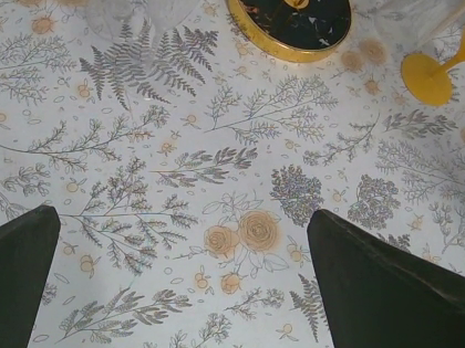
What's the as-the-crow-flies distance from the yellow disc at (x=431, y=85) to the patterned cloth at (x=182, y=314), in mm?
roughly 420 millimeters
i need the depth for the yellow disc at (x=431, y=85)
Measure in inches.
roughly 21.1 inches
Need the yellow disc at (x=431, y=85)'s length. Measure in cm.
roughly 7.6 centimeters
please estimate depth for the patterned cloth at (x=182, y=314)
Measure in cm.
roughly 36.3 centimeters
